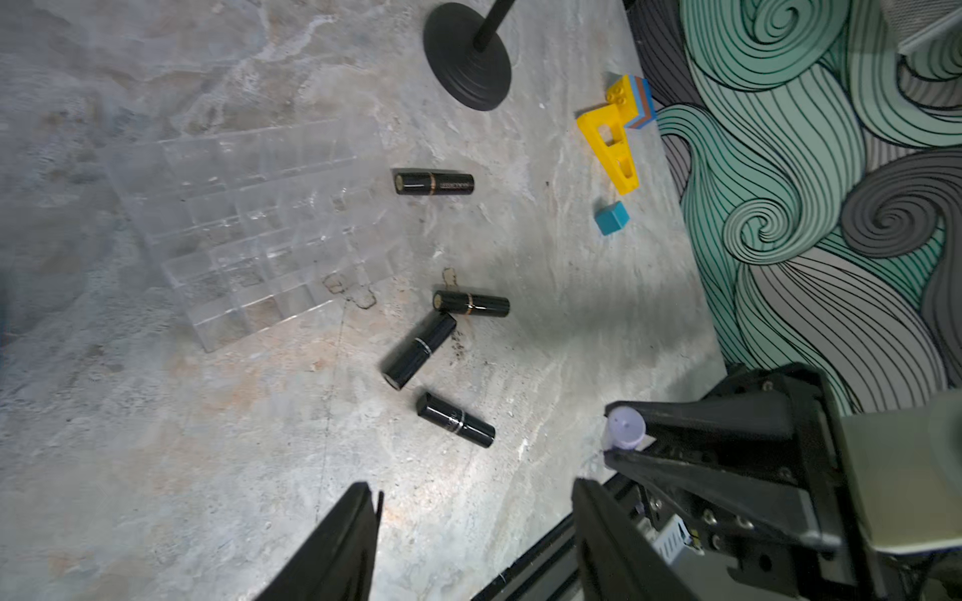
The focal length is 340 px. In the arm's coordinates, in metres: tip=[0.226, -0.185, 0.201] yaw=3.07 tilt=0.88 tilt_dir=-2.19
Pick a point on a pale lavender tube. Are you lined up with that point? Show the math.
Pale lavender tube: at (625, 427)
Going straight down, the gripper lands at: (337, 435)
Error right in the picture ≈ 0.122 m
Error up in the picture ≈ 0.010 m
Picture right, in the arm's axes = (cos(yaw), sin(yaw)) = (cos(3.07), sin(3.07)) = (-0.997, 0.072)
Picture up, in the arm's axes = (-sin(yaw), cos(yaw)) = (-0.072, -0.997)
Move = error right · picture right + error up · picture up = 0.122 · (-0.997, 0.072) + 0.010 · (-0.072, -0.997) = (-0.122, -0.001) m
Goal = tip + move = (0.226, -0.185) + (-0.122, -0.001) = (0.104, -0.186) m
Length of the move = √((-0.122)² + (-0.001)²) = 0.122 m
Lined up (within 0.02 m)? 0.122 ≥ 0.02, so no
